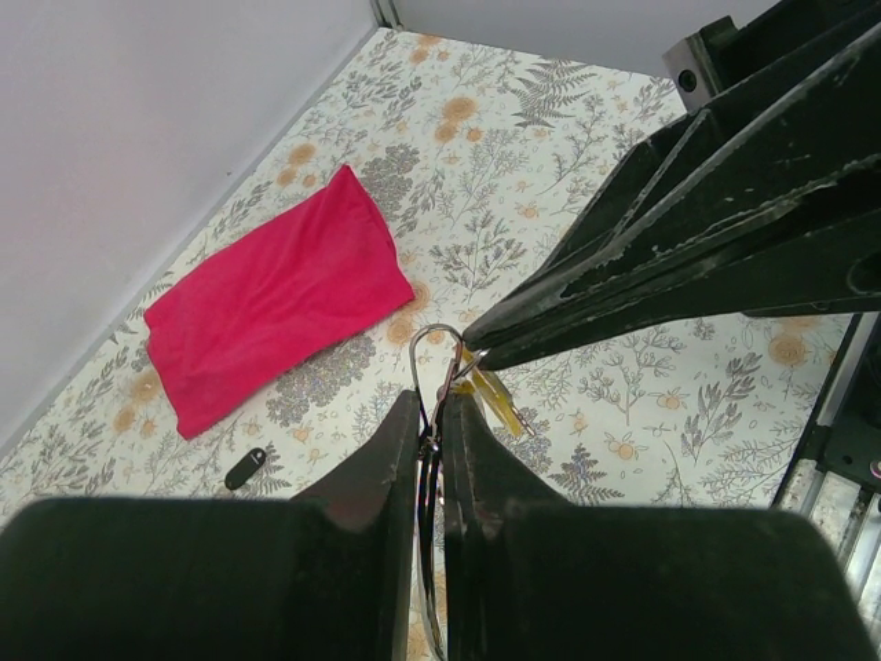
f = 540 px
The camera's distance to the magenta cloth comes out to 59.4 cm.
